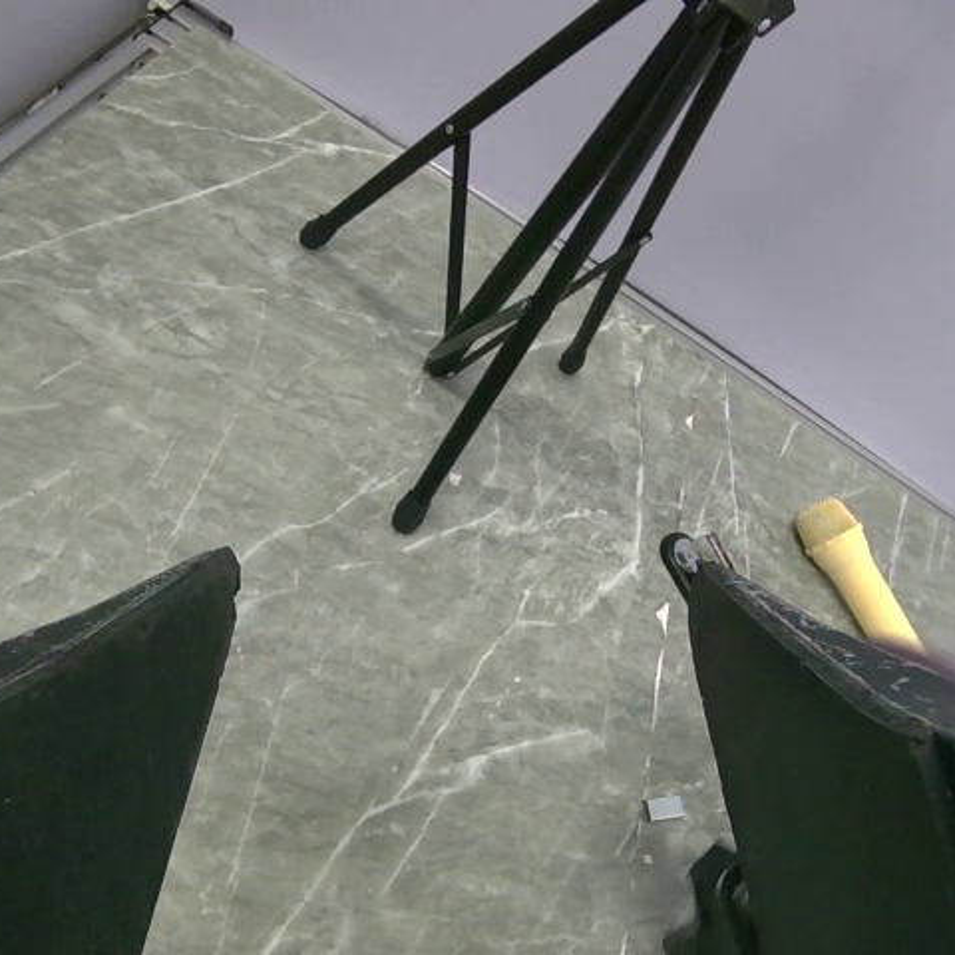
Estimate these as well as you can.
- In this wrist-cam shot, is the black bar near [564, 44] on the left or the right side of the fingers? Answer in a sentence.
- I'm going with right.
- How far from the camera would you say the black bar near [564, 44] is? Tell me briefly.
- 36.8 centimeters.
